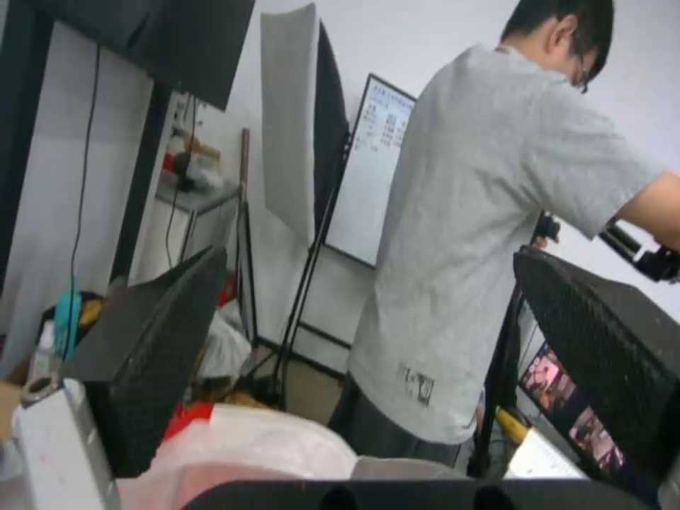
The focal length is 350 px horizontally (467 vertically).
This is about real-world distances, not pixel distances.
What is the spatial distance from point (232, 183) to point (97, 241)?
132.5 cm

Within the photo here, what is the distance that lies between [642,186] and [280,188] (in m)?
1.315

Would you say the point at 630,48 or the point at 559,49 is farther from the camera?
the point at 630,48

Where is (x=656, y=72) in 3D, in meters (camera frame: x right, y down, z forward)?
(2.316, -1.003, 2.500)

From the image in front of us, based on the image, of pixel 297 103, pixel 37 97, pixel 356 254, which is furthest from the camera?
pixel 356 254

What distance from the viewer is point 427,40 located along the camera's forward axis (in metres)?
2.399

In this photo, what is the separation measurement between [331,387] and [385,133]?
5.034ft

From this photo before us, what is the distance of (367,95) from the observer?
87.52 inches

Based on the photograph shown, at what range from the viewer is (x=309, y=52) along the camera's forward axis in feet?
4.024

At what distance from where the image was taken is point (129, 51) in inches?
23.92

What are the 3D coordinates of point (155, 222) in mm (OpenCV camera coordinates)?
(-768, -103, 1428)

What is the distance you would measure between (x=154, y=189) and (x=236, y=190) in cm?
112.4

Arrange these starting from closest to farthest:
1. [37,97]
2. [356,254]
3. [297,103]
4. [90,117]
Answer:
[37,97]
[90,117]
[297,103]
[356,254]

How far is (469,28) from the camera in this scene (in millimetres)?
2411

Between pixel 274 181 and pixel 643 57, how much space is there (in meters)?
2.783

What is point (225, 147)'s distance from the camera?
2.422 meters

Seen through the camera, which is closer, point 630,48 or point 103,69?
point 103,69

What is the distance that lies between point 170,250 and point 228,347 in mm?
504

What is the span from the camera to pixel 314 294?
2817mm

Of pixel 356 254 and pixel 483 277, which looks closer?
pixel 483 277

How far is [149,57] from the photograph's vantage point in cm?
67.7

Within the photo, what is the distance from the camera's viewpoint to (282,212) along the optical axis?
5.405 ft

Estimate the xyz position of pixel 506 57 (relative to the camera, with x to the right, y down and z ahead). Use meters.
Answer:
(0.356, -0.316, 0.730)
